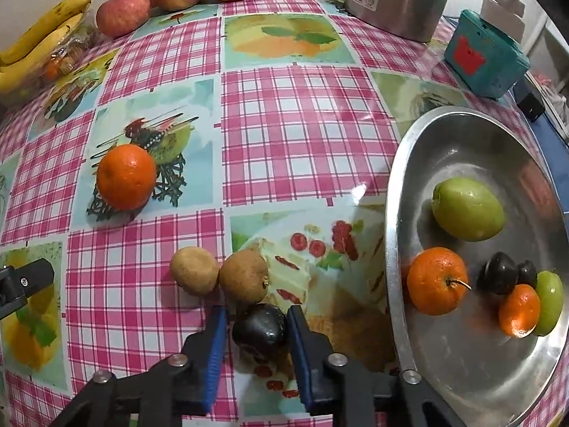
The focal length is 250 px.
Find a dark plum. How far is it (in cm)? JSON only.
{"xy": [260, 329], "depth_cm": 10.8}
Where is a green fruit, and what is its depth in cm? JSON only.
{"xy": [467, 209], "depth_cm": 9.8}
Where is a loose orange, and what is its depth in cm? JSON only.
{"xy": [127, 177], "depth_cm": 12.1}
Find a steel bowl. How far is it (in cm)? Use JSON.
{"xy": [455, 139], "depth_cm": 12.5}
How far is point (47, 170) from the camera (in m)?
0.169
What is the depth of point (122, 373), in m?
0.127
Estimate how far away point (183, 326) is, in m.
0.131
